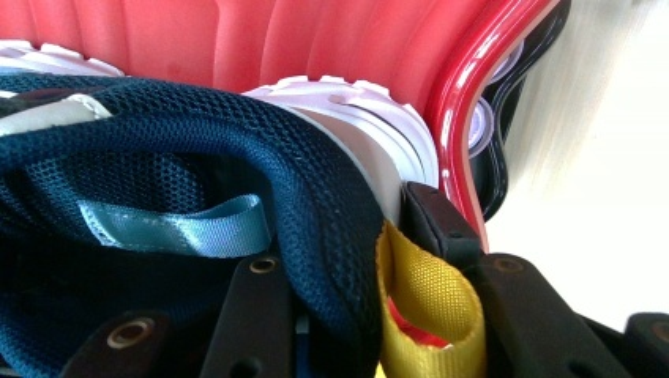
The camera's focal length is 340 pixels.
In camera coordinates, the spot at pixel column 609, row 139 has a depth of 36.8 centimeters.
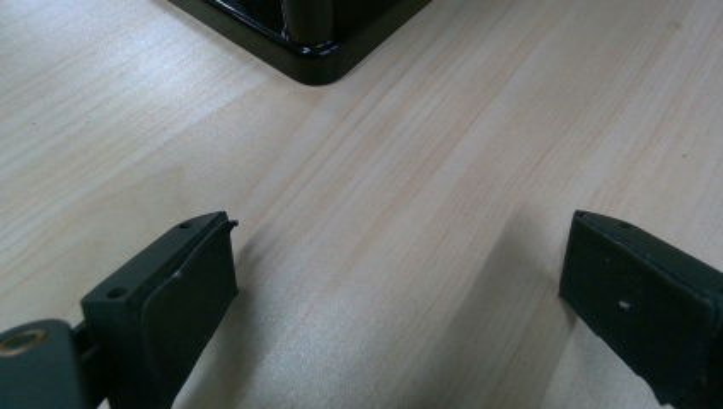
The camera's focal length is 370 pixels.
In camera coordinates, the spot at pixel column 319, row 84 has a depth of 13.2 centimeters.
